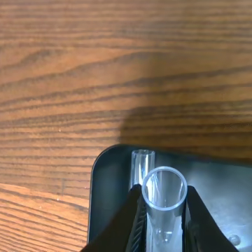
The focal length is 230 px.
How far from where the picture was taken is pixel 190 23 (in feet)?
0.525

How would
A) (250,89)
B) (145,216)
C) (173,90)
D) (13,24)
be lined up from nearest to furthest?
(145,216) → (250,89) → (173,90) → (13,24)

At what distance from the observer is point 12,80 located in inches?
8.69

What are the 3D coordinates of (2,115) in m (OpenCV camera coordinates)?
(-0.110, -0.009, 0.227)

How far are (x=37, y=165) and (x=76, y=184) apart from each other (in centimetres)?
4.1

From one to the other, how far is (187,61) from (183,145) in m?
0.062

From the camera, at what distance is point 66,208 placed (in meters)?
0.208

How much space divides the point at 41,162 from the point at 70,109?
0.182 ft

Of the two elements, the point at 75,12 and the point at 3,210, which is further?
the point at 3,210

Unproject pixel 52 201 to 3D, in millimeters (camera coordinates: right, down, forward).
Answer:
(-63, 66, 213)

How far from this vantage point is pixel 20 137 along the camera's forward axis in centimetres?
22.1

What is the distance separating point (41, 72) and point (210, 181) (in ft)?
0.542

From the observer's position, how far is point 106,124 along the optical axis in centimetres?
18.9

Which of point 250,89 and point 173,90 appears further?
point 173,90

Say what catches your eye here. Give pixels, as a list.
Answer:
- clear test tube (164,198)

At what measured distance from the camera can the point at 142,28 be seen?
0.569 ft

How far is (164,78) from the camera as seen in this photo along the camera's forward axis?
0.555ft

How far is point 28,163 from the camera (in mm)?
220
